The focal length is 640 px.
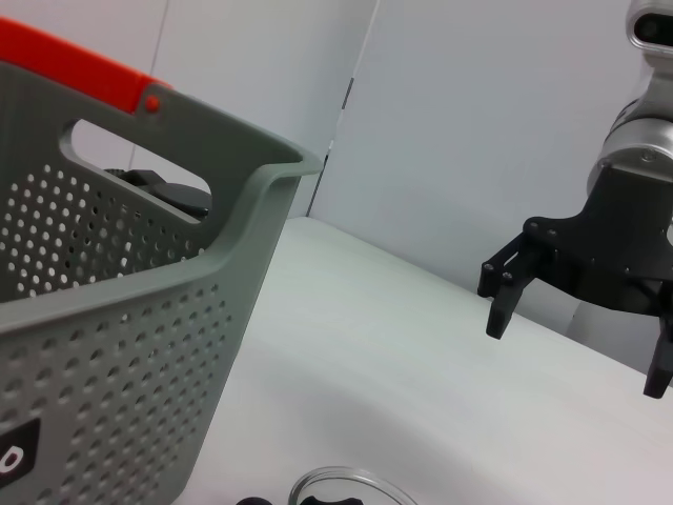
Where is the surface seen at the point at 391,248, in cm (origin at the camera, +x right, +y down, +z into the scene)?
(9.0, -1.1, 91.8)

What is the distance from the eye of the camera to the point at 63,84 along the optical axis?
1.232 ft

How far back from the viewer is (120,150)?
1.796 ft

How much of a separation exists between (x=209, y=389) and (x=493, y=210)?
636 millimetres

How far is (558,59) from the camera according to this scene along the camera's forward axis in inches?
31.35

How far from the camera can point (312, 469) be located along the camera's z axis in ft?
1.298

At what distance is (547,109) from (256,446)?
0.605m

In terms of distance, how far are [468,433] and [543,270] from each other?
0.167 metres

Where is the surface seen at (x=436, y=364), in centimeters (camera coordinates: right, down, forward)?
(10.1, 10.2, 60.4)

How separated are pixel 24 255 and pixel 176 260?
0.360 feet

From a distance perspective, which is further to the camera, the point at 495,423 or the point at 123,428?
the point at 495,423

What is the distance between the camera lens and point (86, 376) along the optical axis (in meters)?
0.207

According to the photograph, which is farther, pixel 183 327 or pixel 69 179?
pixel 69 179

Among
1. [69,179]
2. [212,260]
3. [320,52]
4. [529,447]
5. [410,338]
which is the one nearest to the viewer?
[212,260]

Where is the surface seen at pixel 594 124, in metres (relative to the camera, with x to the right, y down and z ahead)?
(0.328, -0.163, 0.799)

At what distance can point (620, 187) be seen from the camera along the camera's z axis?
1.244 feet

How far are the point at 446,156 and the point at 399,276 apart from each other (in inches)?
7.12

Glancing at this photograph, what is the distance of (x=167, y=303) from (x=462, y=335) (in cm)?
51.6

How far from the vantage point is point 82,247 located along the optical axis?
389mm

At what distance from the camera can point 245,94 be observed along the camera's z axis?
2.223ft

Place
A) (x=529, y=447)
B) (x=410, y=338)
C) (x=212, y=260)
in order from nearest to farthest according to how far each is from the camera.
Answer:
(x=212, y=260) → (x=529, y=447) → (x=410, y=338)

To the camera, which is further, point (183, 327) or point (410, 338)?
point (410, 338)

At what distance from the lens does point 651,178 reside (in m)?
0.372
